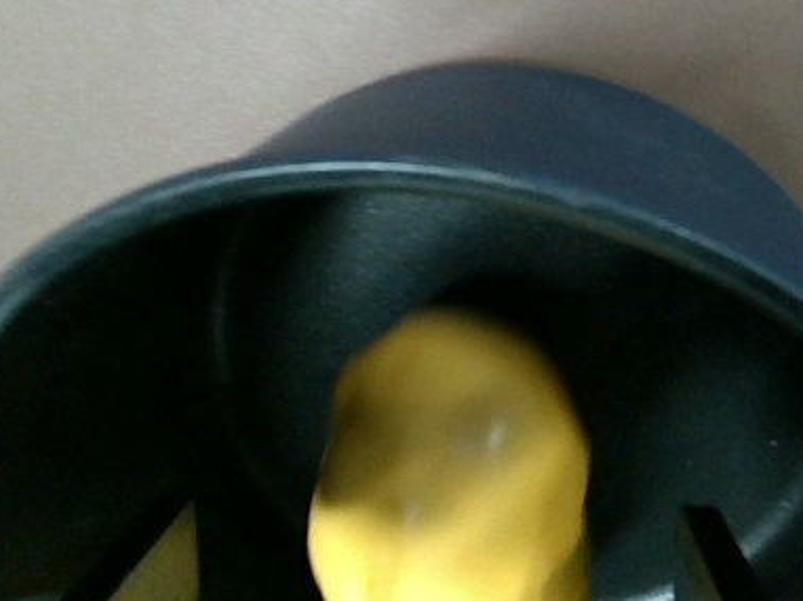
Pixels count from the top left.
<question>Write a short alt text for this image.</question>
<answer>Lumpy yellow object at a dark pot</answer>
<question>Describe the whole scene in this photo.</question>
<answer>A blurry close-up looks into a dark, rounded container, like a pot or bowl, with a lumpy yellow object in it or just above it. The container rests on a plain beige surface, and what look like the tips of a gripper show at the bottom edge.</answer>
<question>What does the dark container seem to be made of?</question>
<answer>Probably dark-coated metal</answer>
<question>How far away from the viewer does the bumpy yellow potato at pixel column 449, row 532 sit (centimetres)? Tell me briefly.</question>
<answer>Maybe 14.9 centimetres.</answer>
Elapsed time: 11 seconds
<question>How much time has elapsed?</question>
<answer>11 seconds</answer>
